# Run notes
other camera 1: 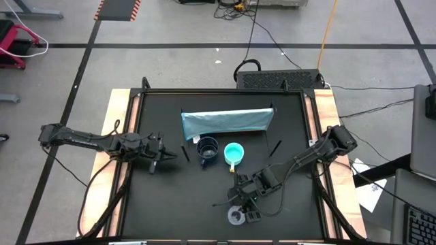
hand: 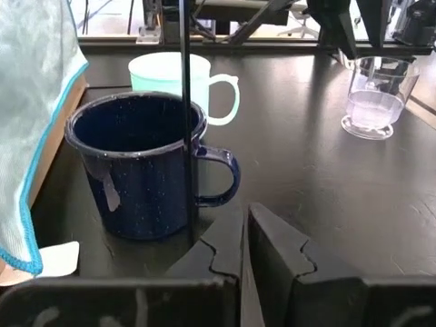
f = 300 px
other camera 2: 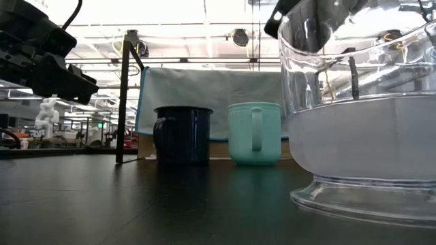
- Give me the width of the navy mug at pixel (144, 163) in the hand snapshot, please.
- 9.0 cm.
